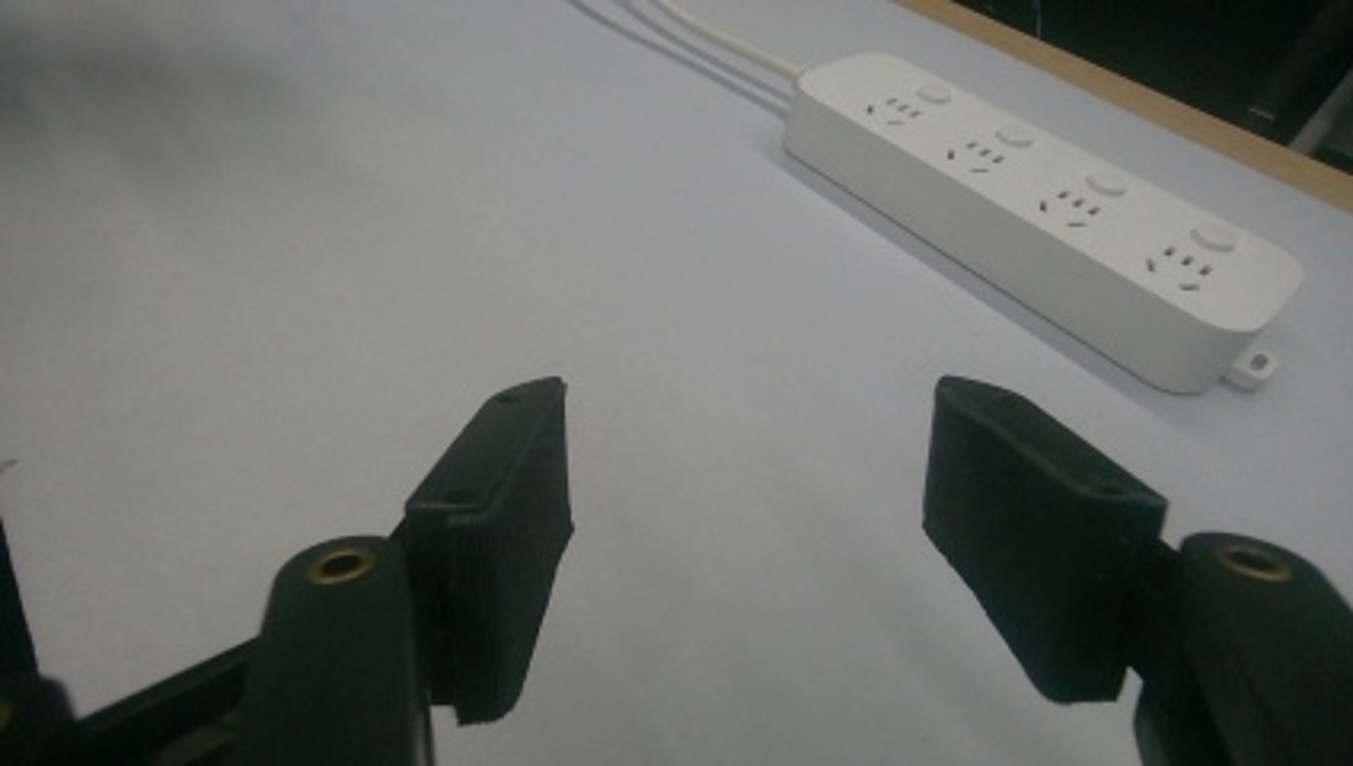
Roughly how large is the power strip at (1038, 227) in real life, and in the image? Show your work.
Physical span ≈ 18.9 cm
Edge pixels: (793, 104), (1252, 334)
Span in the image = √((1252 − 793)² + (334 − 104)²) = 513 px
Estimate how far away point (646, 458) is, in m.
0.20
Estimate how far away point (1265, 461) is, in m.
0.22
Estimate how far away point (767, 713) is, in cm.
16.0
